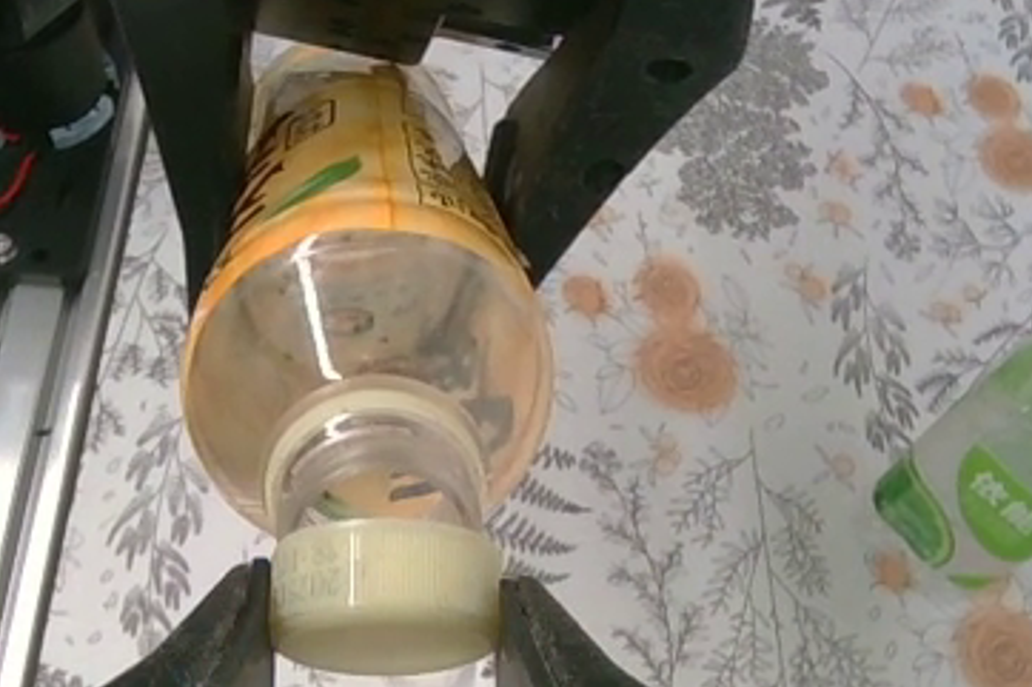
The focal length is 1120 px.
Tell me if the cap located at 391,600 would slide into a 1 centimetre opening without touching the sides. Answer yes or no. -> no
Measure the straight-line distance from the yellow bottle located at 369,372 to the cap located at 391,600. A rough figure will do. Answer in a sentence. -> I get 4 centimetres.
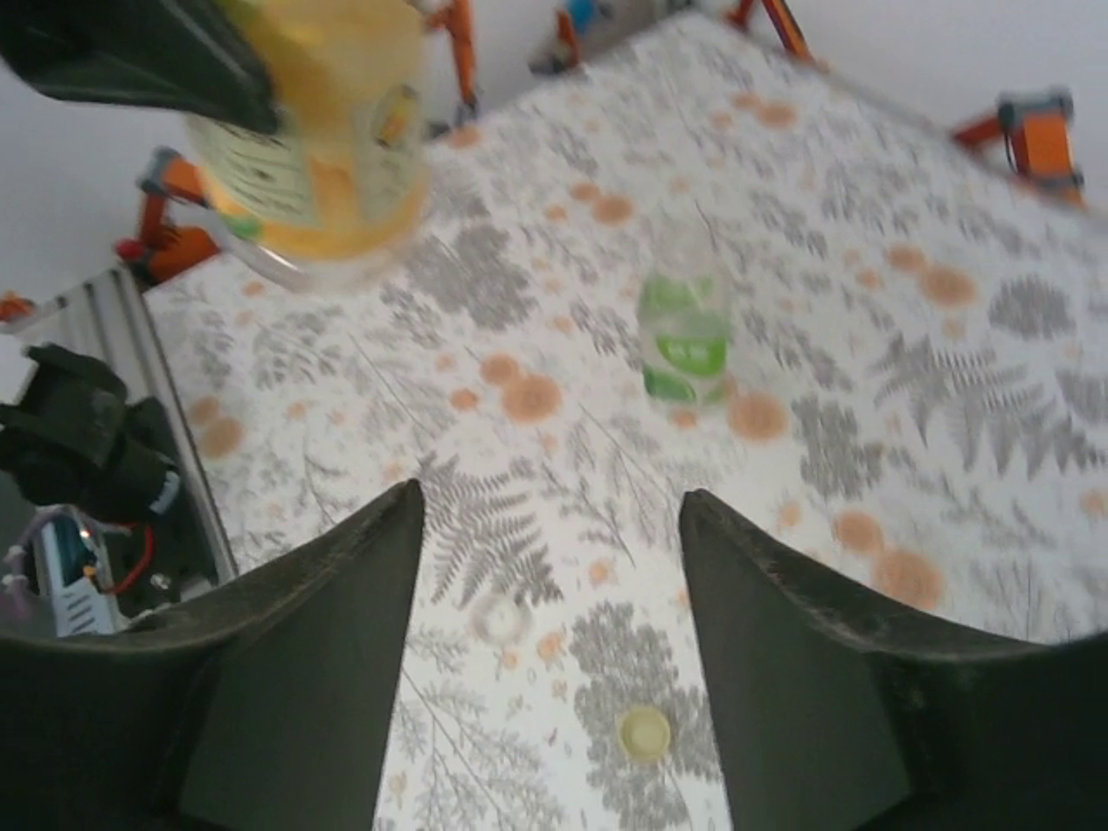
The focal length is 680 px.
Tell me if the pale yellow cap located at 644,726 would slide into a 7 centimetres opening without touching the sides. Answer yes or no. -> yes
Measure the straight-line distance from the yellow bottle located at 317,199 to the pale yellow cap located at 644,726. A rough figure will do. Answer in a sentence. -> I get 35 centimetres.
